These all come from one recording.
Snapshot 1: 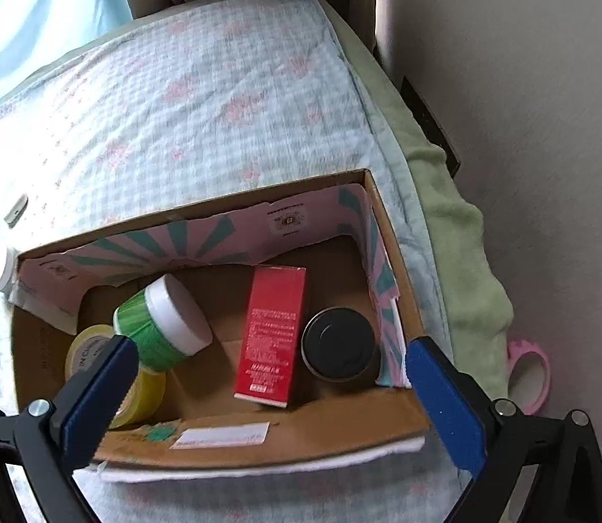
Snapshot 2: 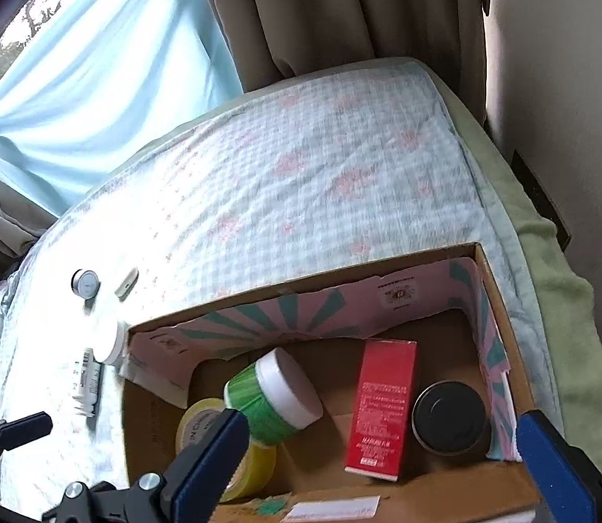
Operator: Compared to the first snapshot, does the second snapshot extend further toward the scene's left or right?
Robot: Left.
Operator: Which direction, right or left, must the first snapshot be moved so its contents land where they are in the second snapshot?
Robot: Right.
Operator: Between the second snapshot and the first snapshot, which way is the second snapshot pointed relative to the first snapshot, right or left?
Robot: Left.
